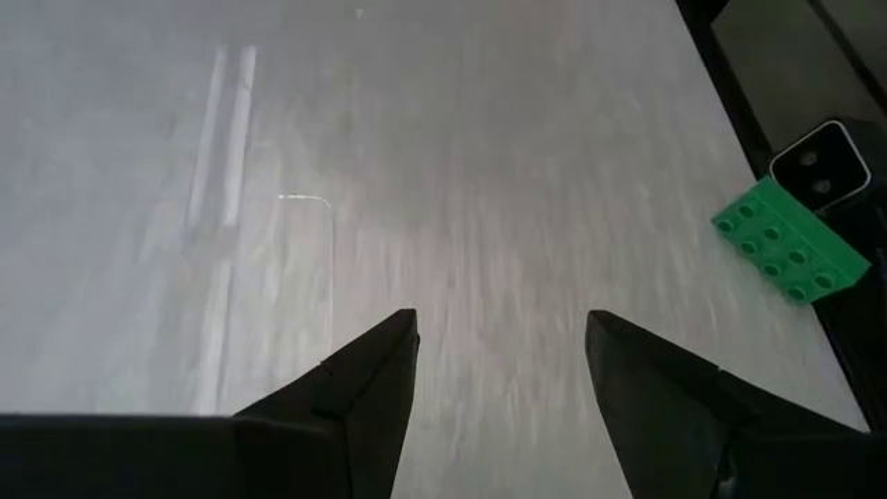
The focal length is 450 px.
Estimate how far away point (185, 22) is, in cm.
27.2
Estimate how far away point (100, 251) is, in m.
0.202
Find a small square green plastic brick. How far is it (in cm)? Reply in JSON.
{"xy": [798, 254], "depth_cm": 22.7}
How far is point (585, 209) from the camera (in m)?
0.251
